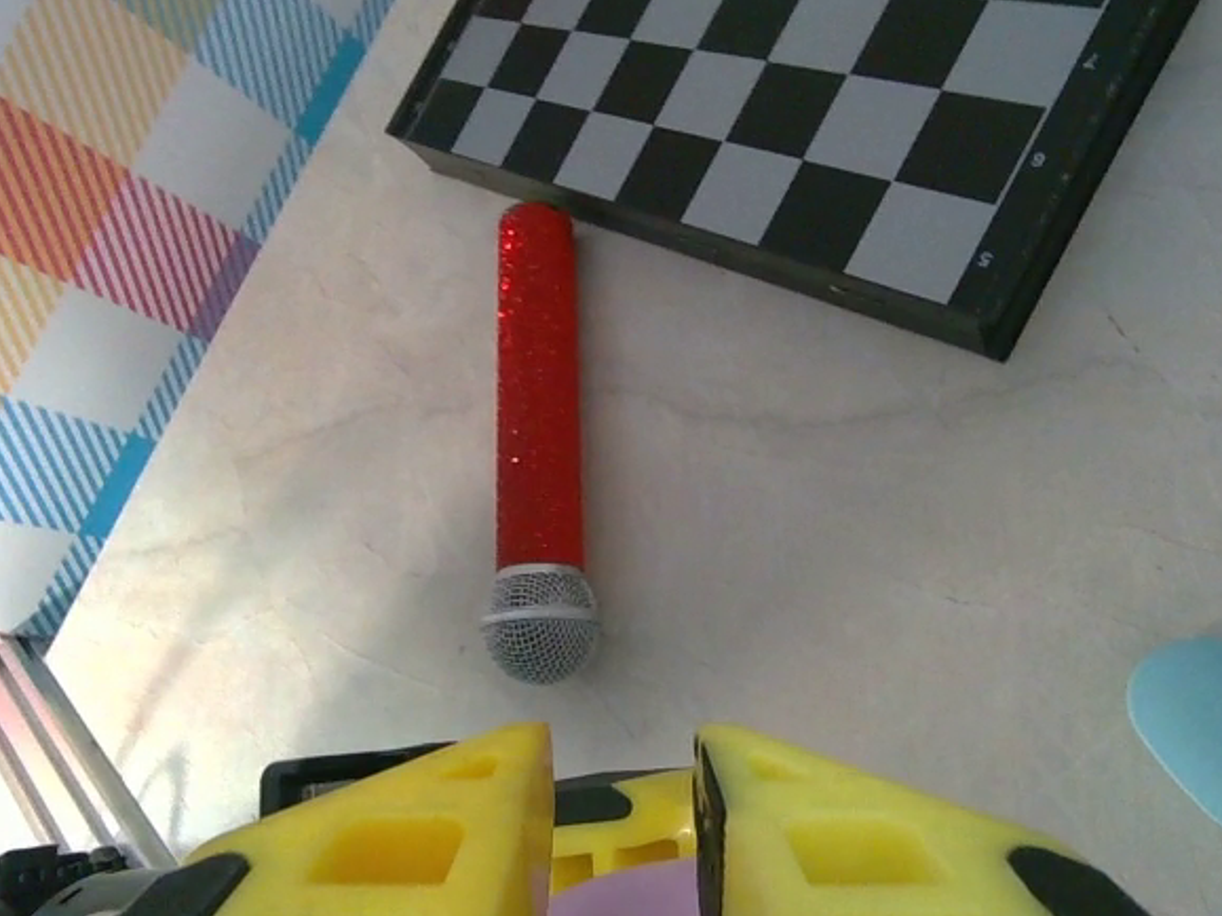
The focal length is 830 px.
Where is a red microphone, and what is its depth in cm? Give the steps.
Pixel: (539, 431)
Edges: (541, 205), (541, 682)
Span in pixels = 682 - 205 = 477 px
Real span ~ 22.7 cm
Distance from the camera = focal length * real span / span in pixels = 830 * 22.7 / 477 = 39.5 cm
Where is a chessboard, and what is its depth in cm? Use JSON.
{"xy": [832, 93], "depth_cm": 33.7}
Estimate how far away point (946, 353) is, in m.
0.327
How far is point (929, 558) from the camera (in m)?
0.310
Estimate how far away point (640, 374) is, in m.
0.396
